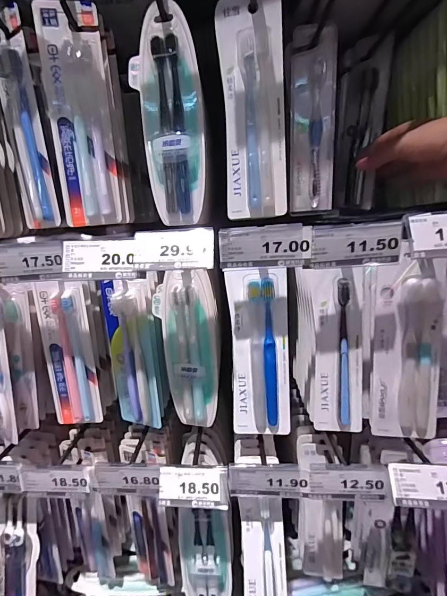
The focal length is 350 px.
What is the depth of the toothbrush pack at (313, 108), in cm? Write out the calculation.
Edges: (313, 23), (313, 213)
Physical size: about 25.8 cm
Size in the image = 213 - 23 = 190 px
Distance = focal length * physical size / size in the image = 350 * 25.8 / 190 = 47.5 cm
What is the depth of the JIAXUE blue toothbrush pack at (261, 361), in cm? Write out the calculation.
Edges: (255, 267), (259, 434)
Physical size: about 19.8 cm
Size in the image = sqrt((259 - 255)^2 + (434 - 267)^2) = 167 px
Distance = focal length * physical size / size in the image = 350 * 19.8 / 167 = 41.5 cm
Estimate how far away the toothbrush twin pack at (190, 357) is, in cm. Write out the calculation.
Edges: (186, 269), (197, 426)
Physical size: about 20.1 cm
Size in the image = sqrt((197 - 186)^2 + (426 - 269)^2) = 157 px
Distance = focal length * physical size / size in the image = 350 * 20.1 / 157 = 44.8 cm
